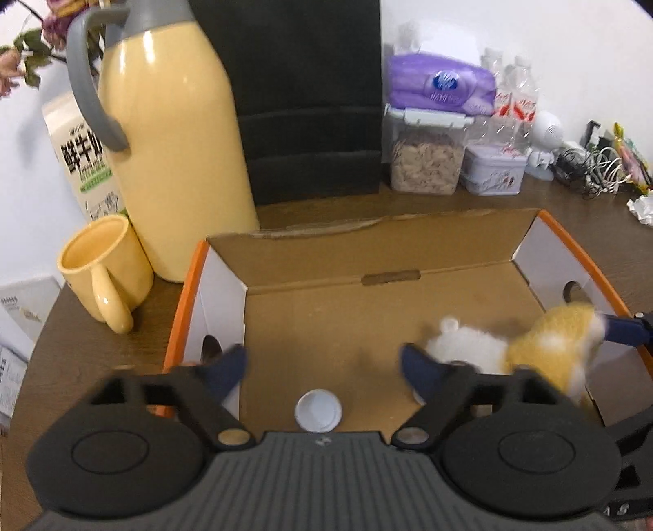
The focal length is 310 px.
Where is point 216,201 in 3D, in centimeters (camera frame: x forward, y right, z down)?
(26.9, -10.1, -6.6)

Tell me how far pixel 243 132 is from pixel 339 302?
9.72 inches

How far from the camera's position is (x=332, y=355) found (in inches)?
9.28

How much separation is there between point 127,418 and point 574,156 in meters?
0.731

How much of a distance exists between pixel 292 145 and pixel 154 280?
0.238 m

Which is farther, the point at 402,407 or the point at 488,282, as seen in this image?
the point at 488,282

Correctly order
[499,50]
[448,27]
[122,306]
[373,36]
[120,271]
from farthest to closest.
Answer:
[499,50] → [448,27] → [373,36] → [120,271] → [122,306]

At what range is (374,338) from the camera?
245mm

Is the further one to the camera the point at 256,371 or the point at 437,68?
the point at 437,68

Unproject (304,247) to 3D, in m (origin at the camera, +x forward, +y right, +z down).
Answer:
(0.258, -0.017, -0.021)

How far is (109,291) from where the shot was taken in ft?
0.706

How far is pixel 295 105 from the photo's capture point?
1.093ft

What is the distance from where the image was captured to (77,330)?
0.259 meters

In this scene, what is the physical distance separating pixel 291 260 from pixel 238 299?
5.8 cm

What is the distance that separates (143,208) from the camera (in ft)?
0.797

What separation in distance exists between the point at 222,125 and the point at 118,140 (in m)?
0.095

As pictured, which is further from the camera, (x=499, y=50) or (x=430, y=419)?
(x=499, y=50)

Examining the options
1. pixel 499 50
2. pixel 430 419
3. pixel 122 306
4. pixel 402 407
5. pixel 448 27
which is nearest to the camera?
pixel 430 419

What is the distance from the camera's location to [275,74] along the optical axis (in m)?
0.305

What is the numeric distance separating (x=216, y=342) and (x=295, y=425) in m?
0.081

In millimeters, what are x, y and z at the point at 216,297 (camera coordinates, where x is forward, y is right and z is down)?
(227, -84, 19)

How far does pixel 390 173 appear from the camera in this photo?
44.5 cm

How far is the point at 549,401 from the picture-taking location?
0.068m
